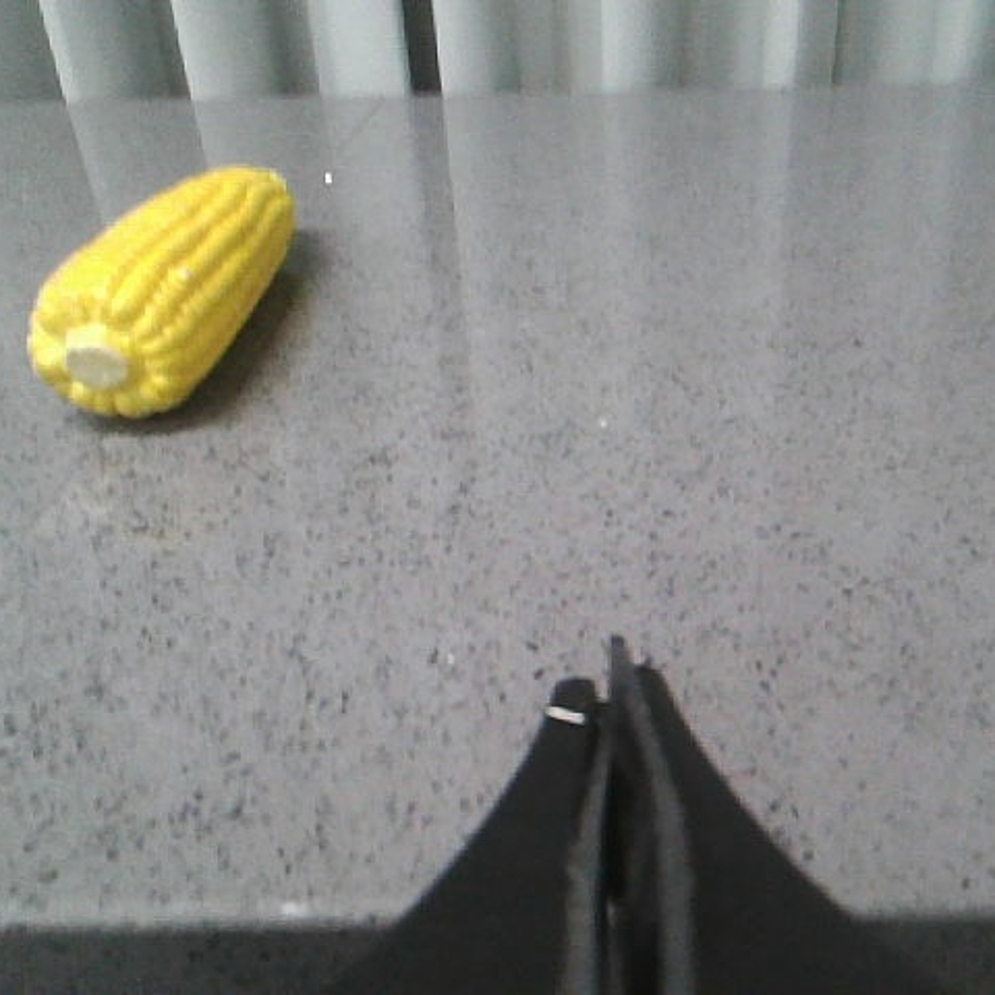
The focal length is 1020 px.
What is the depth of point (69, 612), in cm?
23.4
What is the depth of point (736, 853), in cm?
7.7
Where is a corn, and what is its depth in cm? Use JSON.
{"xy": [141, 309], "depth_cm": 28.9}
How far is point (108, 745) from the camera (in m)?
0.199
